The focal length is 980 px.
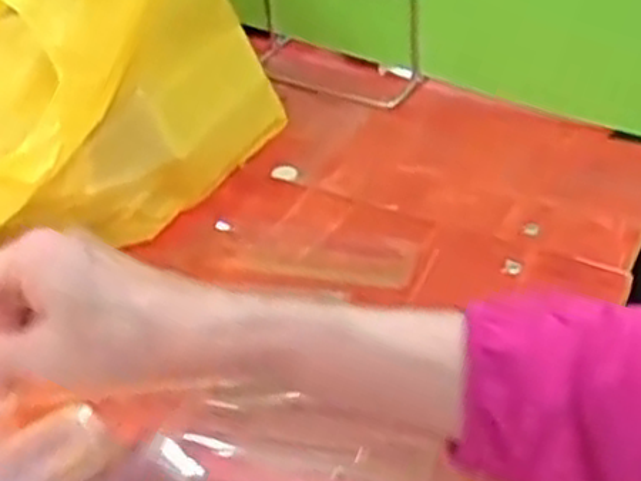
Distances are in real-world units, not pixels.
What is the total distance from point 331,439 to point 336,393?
0.088 metres

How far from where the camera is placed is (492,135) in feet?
2.468

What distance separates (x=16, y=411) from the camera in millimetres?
528

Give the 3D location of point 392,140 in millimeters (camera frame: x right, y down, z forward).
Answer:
(57, -78, 755)

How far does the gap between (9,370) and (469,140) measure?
0.410 m

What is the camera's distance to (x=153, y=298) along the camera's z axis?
0.441 m

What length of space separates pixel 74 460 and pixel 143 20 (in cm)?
28.6

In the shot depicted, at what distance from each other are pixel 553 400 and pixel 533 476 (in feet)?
0.142

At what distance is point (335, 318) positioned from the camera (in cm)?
43.3

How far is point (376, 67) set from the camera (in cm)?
84.4

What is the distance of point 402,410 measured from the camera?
45.4cm

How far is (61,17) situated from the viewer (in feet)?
1.850

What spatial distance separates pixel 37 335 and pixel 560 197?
0.386 meters

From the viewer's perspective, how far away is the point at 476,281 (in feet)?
2.052

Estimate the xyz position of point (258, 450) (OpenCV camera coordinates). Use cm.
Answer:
(-3.2, 11.2, 52.3)

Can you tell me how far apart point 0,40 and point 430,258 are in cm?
30.7

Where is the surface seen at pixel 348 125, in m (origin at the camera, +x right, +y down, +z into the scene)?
(0.023, -0.091, 0.775)

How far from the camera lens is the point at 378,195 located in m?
0.699
